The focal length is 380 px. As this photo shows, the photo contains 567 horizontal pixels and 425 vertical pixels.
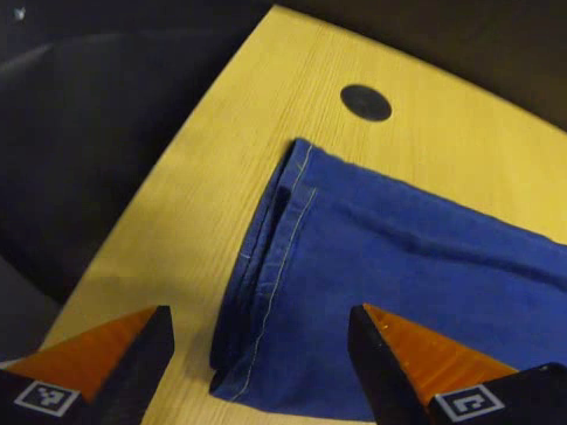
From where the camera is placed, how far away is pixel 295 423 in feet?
0.61

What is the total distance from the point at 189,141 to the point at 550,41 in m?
0.40

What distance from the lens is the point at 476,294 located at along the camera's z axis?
0.849 feet

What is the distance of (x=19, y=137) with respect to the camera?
30.0 cm

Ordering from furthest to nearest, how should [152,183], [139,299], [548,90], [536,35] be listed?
[548,90]
[536,35]
[152,183]
[139,299]

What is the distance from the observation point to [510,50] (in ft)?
1.11

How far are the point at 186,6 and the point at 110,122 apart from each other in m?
0.17

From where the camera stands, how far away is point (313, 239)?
24.9 cm

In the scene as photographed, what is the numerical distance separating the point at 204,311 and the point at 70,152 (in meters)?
0.23

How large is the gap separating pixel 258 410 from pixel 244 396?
0.02 m

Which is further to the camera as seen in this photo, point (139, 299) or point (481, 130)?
point (481, 130)

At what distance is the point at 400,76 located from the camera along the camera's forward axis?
0.39 m

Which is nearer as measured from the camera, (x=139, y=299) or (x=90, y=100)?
(x=139, y=299)

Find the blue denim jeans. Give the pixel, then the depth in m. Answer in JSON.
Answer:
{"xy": [409, 277], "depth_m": 0.253}

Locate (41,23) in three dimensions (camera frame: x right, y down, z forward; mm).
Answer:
(-262, -215, 288)

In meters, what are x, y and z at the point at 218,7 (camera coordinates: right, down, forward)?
(-0.076, -0.267, 0.367)

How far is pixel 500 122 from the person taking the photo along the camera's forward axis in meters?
0.40

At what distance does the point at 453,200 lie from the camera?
0.31m
